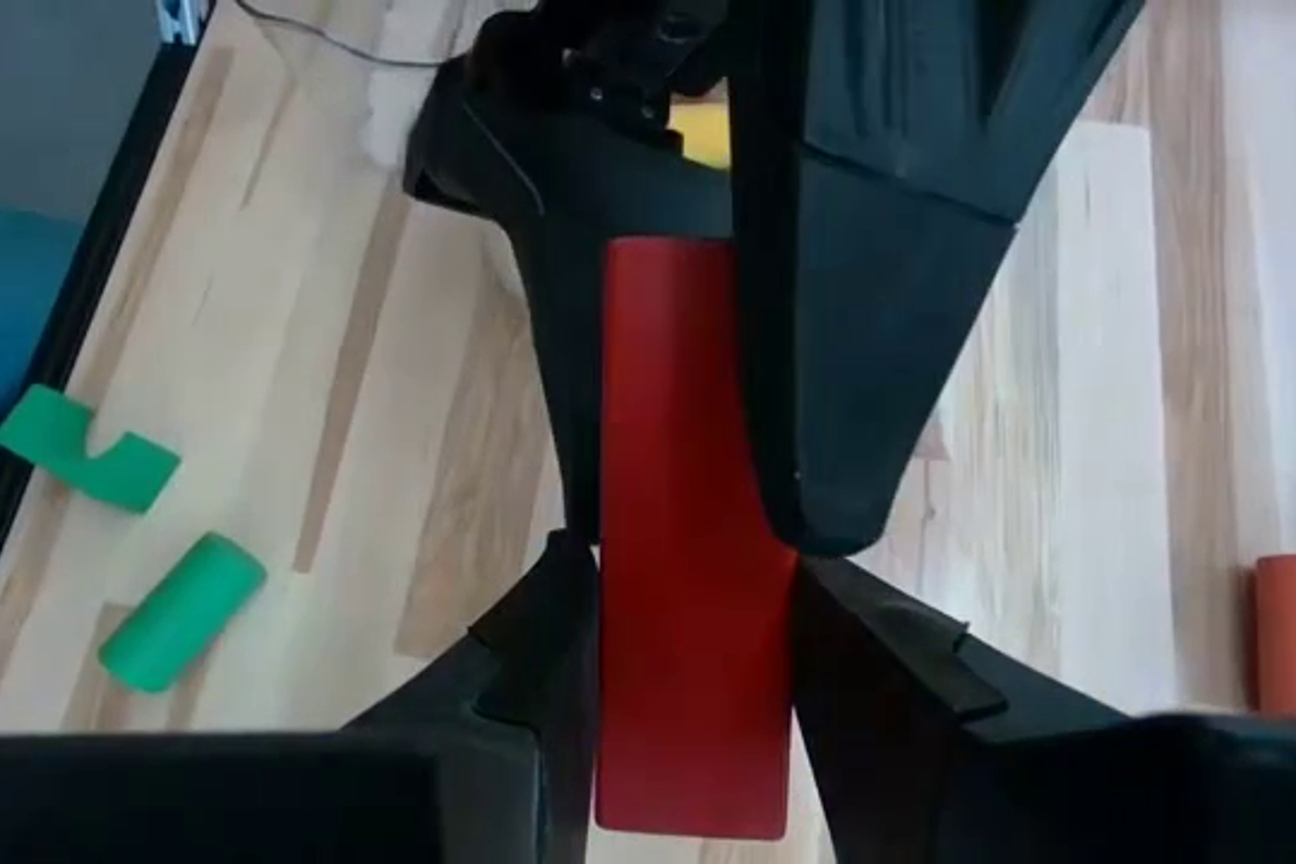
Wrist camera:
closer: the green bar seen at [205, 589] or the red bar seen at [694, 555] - The red bar.
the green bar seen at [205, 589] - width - 1 inch.
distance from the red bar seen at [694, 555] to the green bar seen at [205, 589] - 11 inches.
